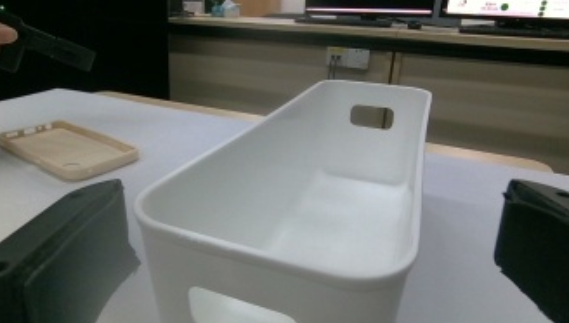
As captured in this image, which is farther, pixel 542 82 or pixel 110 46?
pixel 110 46

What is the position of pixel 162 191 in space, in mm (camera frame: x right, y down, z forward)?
(-48, 12, 147)

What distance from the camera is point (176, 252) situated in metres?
0.122

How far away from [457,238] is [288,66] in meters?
1.424

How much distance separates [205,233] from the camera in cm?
18.7

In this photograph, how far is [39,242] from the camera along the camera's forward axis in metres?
0.061

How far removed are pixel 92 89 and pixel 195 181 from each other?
5.520 feet

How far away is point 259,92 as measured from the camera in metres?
1.731

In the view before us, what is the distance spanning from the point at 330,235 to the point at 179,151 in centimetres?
22.3

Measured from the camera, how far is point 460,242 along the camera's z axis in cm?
29.1

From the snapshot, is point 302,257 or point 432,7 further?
point 432,7

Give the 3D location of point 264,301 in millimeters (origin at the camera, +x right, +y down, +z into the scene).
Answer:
(-6, 43, 117)

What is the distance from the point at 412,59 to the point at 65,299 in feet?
5.098

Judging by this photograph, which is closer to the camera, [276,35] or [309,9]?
[276,35]

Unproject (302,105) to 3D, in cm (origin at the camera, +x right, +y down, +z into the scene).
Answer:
(1.4, -4.4, 29.6)

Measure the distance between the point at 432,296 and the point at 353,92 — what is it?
19.4 cm

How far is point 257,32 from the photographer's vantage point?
1.283 meters

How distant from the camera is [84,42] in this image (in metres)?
1.550

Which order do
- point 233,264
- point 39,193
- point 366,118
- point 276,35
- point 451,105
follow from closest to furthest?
1. point 233,264
2. point 39,193
3. point 276,35
4. point 451,105
5. point 366,118

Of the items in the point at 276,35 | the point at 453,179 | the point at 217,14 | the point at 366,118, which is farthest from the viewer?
the point at 217,14

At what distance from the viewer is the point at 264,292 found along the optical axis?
115mm

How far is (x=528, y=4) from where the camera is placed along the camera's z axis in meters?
1.492
